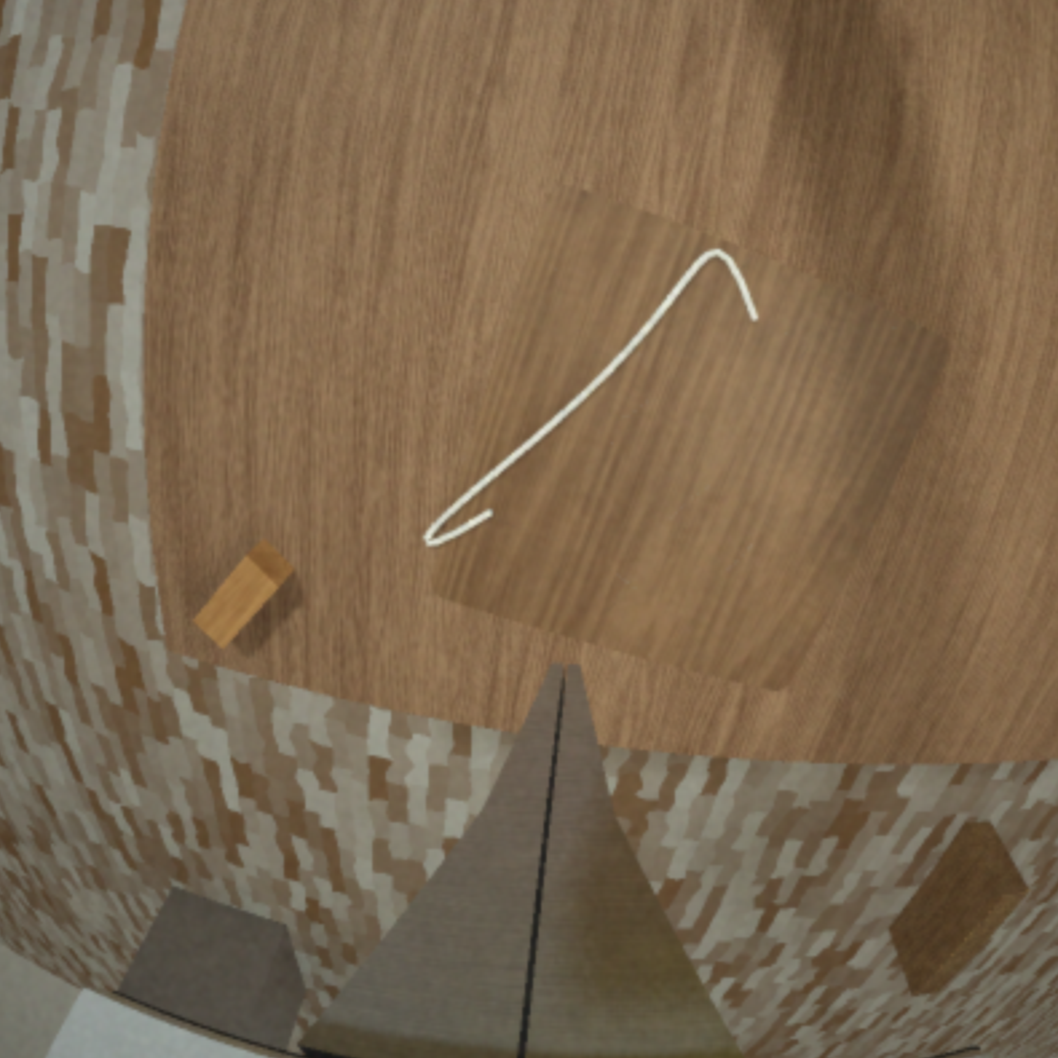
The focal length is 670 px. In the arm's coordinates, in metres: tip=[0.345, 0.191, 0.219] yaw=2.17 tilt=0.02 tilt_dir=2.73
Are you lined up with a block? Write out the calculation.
Block: at (242, 593)
Going straight down, the gripper lands at: (585, 425)
Gap right in the picture ≈ -0.240 m
Gap up in the picture ≈ -0.115 m
Picture right, in the arm's axes = (cos(yaw), sin(yaw)) = (cos(2.17), sin(2.17)) = (-0.564, 0.826)
Picture up, in the arm's axes = (-sin(yaw), cos(yaw)) = (-0.826, -0.564)
Move = gap right × picture right + gap up × picture up = -0.240 × (-0.564, 0.826) + (-0.115) × (-0.826, -0.564) = (0.230, -0.133) m
New position = tip + move = (0.345, 0.191) + (0.230, -0.133) = (0.575, 0.058) m
Distance to move = √(0.230² + (-0.133)²) = 0.266 m
Lined up (within 0.02 m)? 0.266 ≥ 0.02, so no
